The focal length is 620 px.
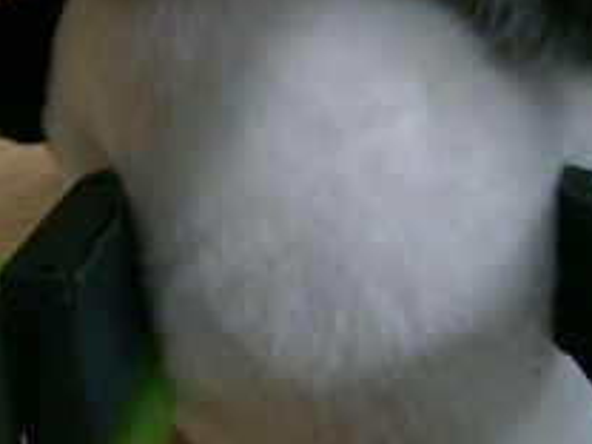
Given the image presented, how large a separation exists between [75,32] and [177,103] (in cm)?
2.4

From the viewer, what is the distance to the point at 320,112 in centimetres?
7.7

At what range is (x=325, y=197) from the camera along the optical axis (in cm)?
7.7

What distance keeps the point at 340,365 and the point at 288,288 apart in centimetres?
1.1

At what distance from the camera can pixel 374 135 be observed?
0.077 m

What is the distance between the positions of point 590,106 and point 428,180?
3.0 cm

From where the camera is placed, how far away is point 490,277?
0.258 feet

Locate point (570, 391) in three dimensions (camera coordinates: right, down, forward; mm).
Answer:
(38, 23, 88)

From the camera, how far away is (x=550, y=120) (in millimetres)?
85

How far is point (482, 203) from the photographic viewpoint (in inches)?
3.10

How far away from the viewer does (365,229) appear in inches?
3.01

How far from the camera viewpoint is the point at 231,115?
0.079 meters

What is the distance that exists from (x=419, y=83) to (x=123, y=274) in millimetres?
46

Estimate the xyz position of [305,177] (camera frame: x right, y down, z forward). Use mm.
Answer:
(1, -6, 78)

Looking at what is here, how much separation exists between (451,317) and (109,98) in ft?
0.186

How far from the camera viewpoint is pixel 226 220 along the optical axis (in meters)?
0.081

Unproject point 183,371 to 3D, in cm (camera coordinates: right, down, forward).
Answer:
(-1.6, 2.1, 8.8)

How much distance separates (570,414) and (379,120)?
0.050 m
